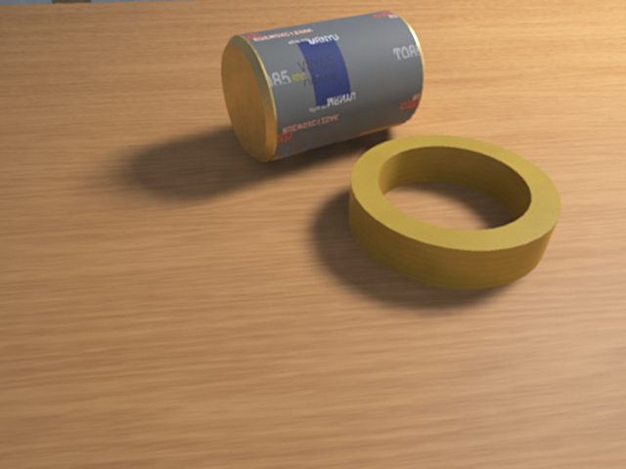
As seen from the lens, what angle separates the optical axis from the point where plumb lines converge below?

Approx. 50°

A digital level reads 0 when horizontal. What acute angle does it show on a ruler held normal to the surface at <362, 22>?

Approx. 81°

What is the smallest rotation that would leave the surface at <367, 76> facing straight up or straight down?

Approx. 65°

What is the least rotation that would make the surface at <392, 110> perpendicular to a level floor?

Approx. 15°

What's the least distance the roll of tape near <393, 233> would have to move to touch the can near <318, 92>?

Approx. 2.5 cm

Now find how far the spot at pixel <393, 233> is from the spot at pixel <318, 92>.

Approx. 9.8 cm

